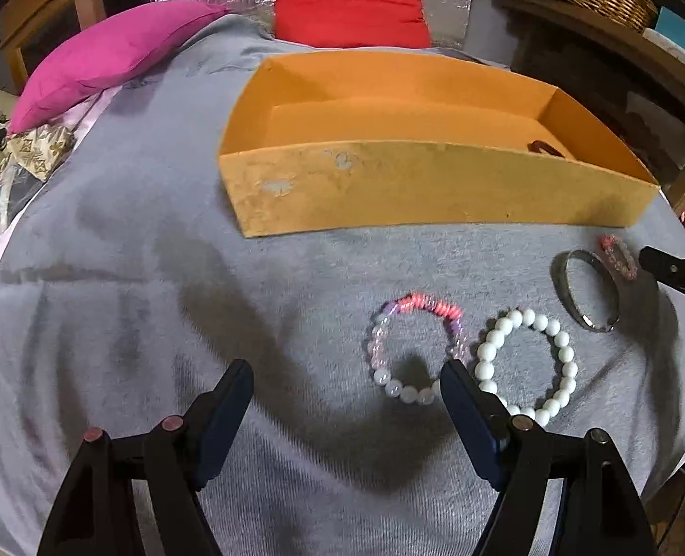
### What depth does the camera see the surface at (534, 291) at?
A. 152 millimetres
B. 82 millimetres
A.

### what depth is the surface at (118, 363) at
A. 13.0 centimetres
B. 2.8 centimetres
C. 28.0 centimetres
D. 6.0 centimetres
A.

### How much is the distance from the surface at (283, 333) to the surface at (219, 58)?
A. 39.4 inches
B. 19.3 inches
B.

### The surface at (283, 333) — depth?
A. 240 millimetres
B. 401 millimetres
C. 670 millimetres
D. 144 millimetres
D.

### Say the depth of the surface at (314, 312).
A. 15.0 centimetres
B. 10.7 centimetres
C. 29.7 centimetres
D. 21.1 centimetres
A.

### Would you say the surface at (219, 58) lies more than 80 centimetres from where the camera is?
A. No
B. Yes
A.

